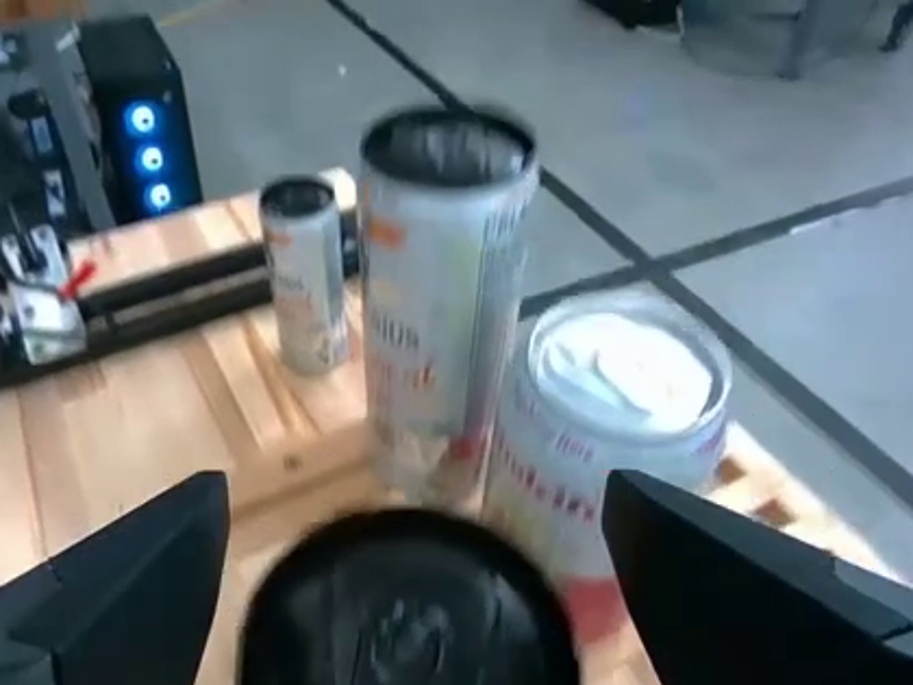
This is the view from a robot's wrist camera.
The fingertips would draw level with the silver can at (298, 216) after a forward move of 40.6 centimetres.
To be in line with the silver can at (298, 216), the fingertips should slide 5.8 centimetres to the left.
In the wrist view, the vertical jog that puts the tool tip in line with the black-topped can at (409, 673) is 2.4 centimetres down.
I need to move sideways to line up with the black-topped can at (409, 673), and the move is 0.4 centimetres to the left.
From where the picture was taken, the black-topped can at (409, 673) is about 10.9 centimetres away.
